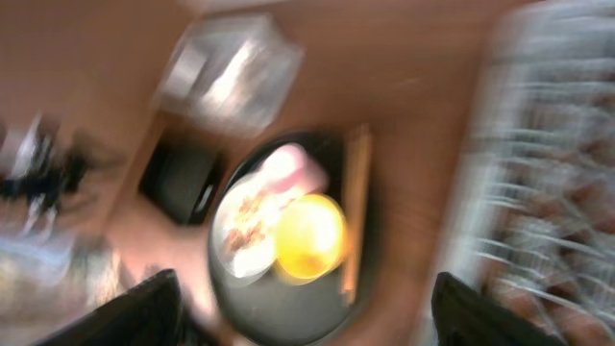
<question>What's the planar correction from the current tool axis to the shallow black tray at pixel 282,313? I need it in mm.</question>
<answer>left 36 / down 333</answer>
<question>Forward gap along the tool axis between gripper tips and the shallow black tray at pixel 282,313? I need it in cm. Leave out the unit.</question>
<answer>27.9</answer>
